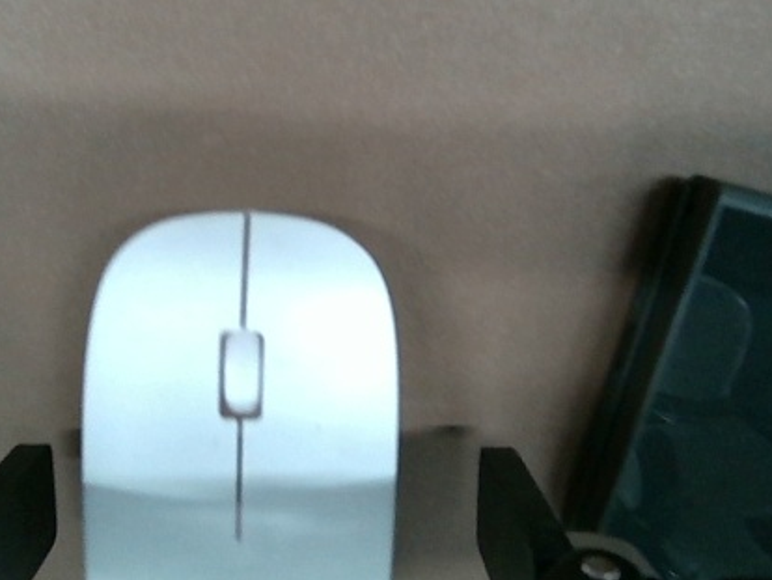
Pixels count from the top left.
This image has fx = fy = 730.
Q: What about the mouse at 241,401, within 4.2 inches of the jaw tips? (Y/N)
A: Y.
